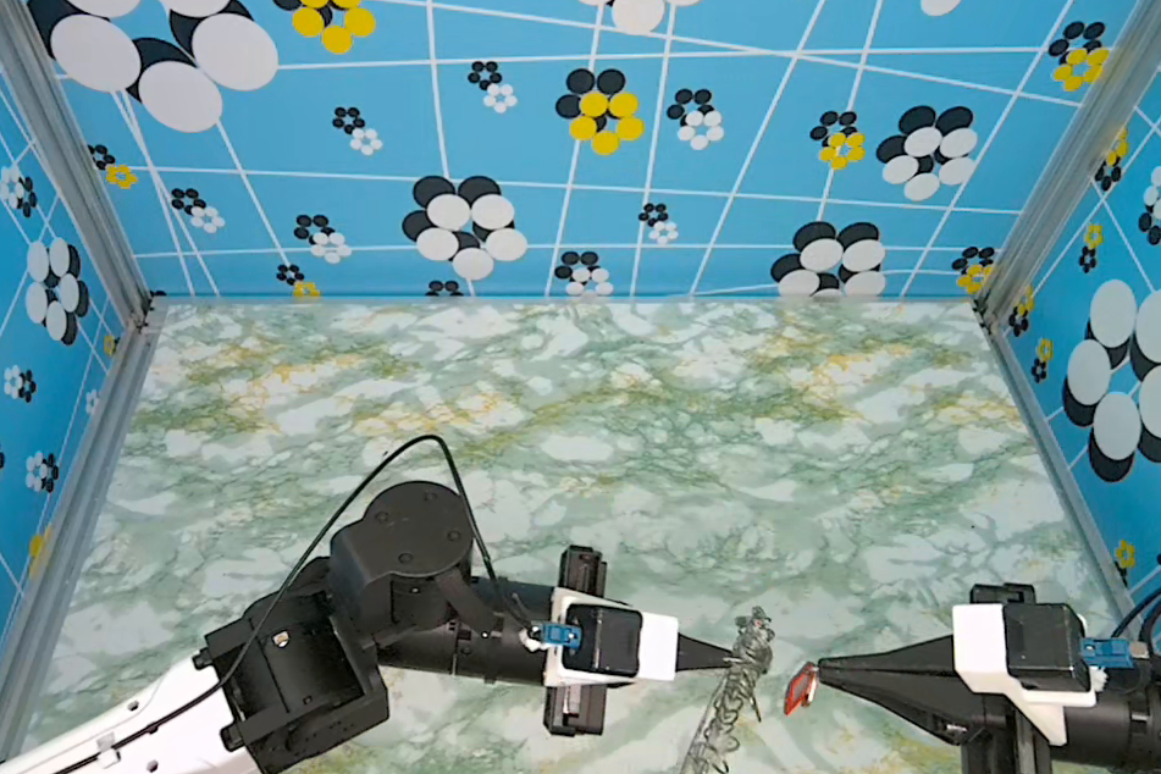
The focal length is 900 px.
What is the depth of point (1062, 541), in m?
0.99
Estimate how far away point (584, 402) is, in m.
1.12
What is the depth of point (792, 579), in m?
0.97
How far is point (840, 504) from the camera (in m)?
1.02
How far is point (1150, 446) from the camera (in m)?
0.97
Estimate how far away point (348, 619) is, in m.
0.47
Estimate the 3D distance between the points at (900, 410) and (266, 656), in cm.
88.7
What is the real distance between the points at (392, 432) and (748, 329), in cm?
49.0
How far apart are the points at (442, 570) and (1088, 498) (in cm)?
97.1
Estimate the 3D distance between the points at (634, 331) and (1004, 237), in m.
0.50
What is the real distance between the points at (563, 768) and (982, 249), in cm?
86.5
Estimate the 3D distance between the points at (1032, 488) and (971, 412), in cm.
11.5
